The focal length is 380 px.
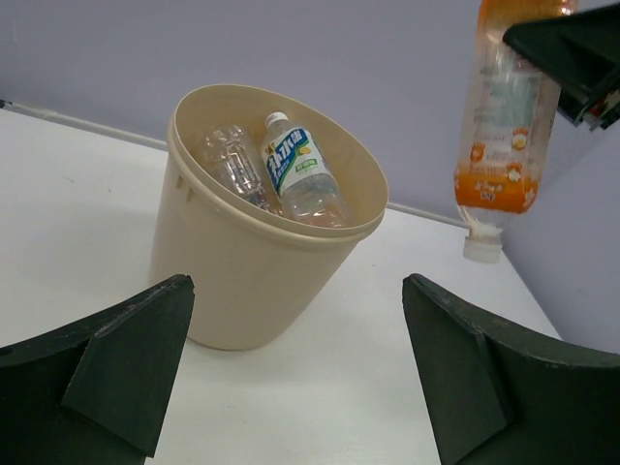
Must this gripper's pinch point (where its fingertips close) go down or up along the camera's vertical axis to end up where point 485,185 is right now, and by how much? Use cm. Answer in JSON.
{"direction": "up", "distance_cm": 6.1}

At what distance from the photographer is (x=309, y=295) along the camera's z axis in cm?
43.1

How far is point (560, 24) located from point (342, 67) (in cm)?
45.5

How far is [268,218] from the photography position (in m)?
0.307

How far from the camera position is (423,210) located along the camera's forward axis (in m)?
0.971

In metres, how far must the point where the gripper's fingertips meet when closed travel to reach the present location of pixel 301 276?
0.220

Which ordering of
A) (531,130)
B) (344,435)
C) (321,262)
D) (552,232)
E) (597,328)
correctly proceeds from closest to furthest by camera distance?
(531,130) < (321,262) < (344,435) < (597,328) < (552,232)

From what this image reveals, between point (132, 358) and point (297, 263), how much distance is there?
252 millimetres

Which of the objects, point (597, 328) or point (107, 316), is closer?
point (107, 316)

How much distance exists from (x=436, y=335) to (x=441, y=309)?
11 mm

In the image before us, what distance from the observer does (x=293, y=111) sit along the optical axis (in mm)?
478

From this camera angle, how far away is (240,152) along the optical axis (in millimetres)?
421

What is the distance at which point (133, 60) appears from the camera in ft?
2.018

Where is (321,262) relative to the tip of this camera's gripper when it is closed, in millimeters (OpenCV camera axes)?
(14, 7, 212)

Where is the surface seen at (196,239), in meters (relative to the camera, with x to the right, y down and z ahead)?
(-0.107, 0.001, 0.347)

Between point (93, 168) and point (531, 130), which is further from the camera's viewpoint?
point (93, 168)

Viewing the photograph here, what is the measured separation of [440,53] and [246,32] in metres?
0.348

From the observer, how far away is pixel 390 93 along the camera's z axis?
0.728 meters

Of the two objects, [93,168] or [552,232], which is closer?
[93,168]

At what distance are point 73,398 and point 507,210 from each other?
1.064 ft

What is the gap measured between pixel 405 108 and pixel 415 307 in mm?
698

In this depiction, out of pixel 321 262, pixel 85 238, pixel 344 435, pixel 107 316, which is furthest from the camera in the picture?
pixel 85 238

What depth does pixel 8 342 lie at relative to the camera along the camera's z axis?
37.8cm

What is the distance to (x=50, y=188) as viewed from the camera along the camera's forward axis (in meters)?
0.529

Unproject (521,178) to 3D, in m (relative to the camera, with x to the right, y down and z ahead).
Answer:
(0.172, -0.049, 0.309)

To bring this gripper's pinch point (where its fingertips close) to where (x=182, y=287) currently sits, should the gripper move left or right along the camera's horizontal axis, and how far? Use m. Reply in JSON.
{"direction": "left", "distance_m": 0.041}

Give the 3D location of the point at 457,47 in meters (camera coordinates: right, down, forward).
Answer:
(0.263, -0.345, 0.682)
